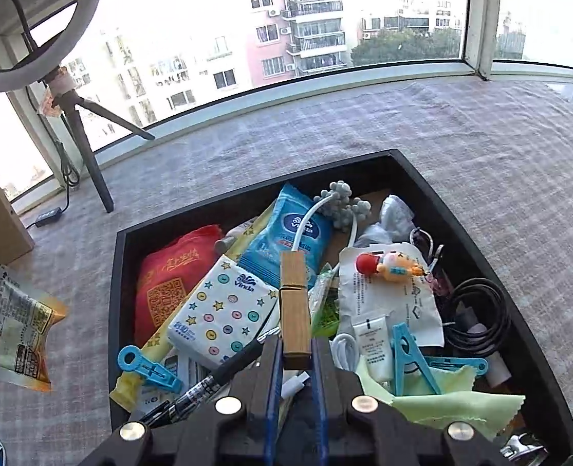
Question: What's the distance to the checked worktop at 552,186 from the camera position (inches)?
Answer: ~12.6 inches

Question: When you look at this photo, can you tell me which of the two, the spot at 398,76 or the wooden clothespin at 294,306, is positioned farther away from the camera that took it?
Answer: The spot at 398,76

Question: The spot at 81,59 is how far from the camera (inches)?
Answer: ~15.1 inches

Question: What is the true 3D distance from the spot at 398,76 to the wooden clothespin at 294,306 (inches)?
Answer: ~22.6 inches

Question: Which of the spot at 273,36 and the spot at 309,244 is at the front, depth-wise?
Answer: The spot at 309,244

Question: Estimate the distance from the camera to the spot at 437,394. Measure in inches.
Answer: ~6.0 inches

